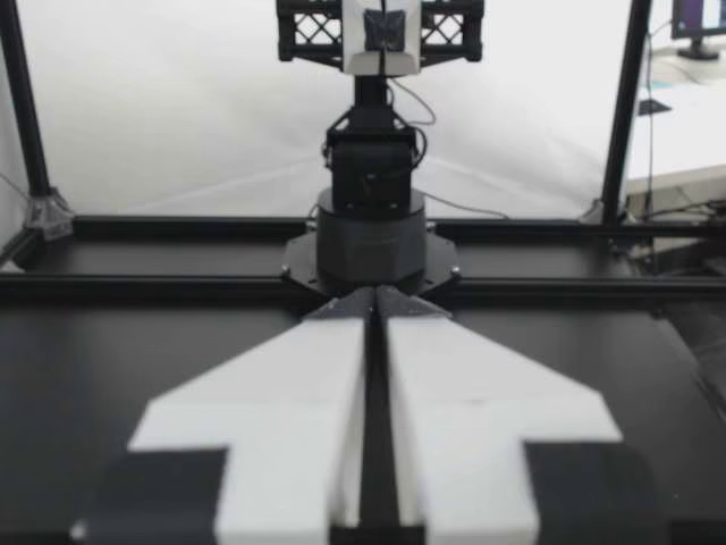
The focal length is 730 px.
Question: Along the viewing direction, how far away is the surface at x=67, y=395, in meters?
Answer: It's 0.639 meters away.

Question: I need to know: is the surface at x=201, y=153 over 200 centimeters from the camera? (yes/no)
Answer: no

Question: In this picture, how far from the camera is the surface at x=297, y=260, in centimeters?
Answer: 83.1 centimeters or so.

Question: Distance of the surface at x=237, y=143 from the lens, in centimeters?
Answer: It's 100.1 centimeters away.

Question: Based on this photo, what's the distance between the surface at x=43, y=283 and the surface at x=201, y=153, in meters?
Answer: It's about 0.292 meters.

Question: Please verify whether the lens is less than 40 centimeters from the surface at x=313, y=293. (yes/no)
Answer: no

